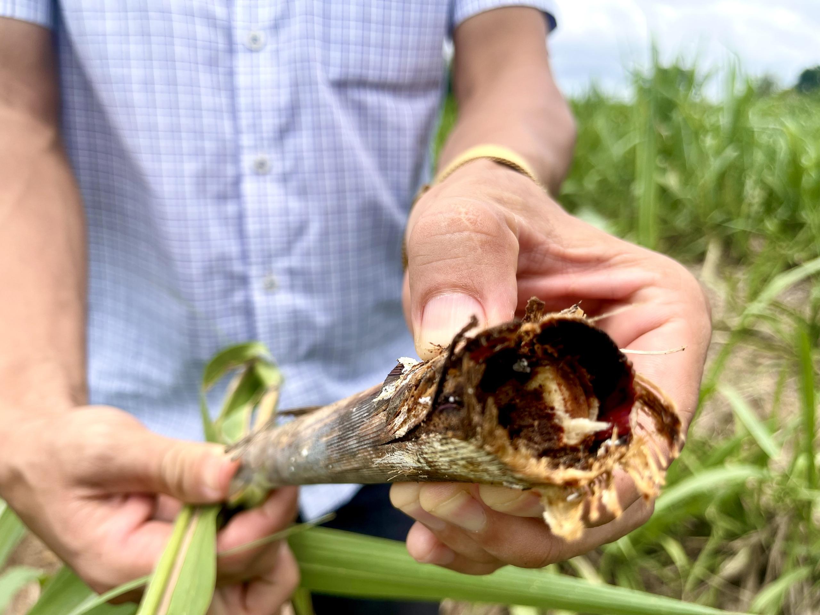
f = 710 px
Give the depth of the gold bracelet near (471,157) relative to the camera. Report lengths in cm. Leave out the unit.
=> 30.3
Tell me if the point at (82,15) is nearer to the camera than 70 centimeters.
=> yes
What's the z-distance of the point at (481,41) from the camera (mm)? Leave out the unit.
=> 420
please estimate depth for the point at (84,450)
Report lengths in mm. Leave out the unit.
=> 294
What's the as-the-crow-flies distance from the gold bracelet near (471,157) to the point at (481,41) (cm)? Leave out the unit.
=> 15.0
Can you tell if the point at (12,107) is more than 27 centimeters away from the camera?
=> yes
